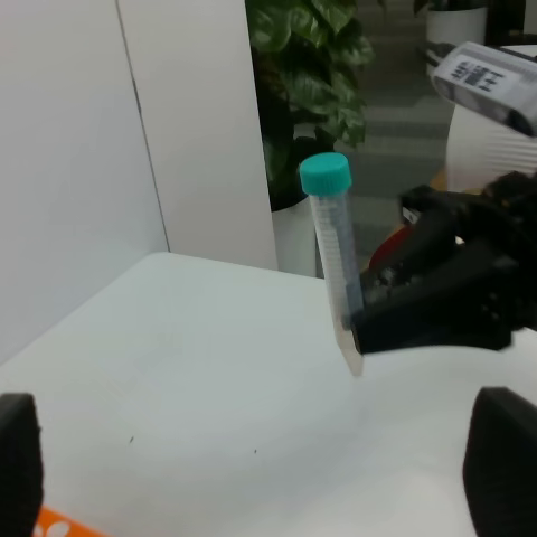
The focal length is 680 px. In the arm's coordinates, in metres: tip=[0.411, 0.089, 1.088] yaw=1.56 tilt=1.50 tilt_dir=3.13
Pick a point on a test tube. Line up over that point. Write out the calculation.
Test tube: pixel (342, 288)
Spot straight below the gripper: below the image
Error right in the image ≈ 0.039 m
Error up in the image ≈ 0.163 m
Image right, in the arm's axes = (cos(yaw), sin(yaw)) = (cos(1.56), sin(1.56)) = (0.011, 1.000)
Image up, in the arm's axes = (-sin(yaw), cos(yaw)) = (-1.000, 0.011)
Move = error right * image right + error up * image up = 0.039 * (0.011, 1.000) + 0.163 * (-1.000, 0.011) = (-0.163, 0.041) m
New position = tip + move = (0.411, 0.089) + (-0.163, 0.041) = (0.248, 0.130) m
Length of the move = sqrt((-0.163)^2 + 0.041^2) = 0.168 m
Lined up before the move (within 0.02 m)? 0.168 >= 0.02, so no
